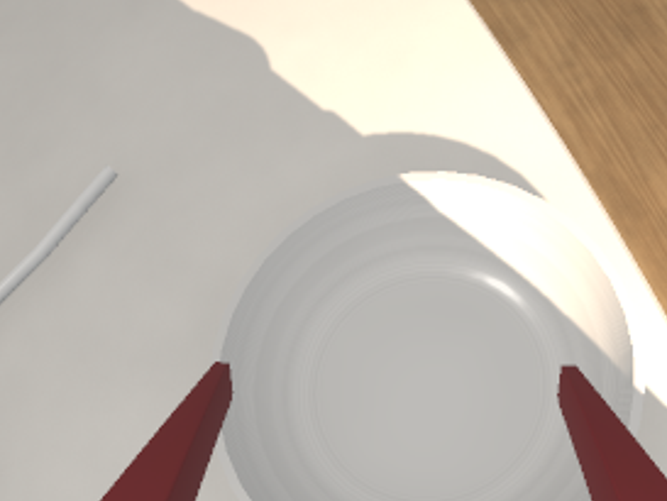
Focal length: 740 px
Which of these two is further from the camera: the point at (213, 472), the point at (108, 289)?
Answer:
The more distant is the point at (108, 289).
The point at (84, 116) closer than the point at (570, 323)? Reply YES or NO.
Answer:
NO
What's the camera's distance to the point at (616, 10)? I need it in cm.
Answer:
100.0 centimeters or so.
Which object has the greater depth, the point at (204, 128) or the point at (257, 426)?
Answer:
I'd go with the point at (204, 128).
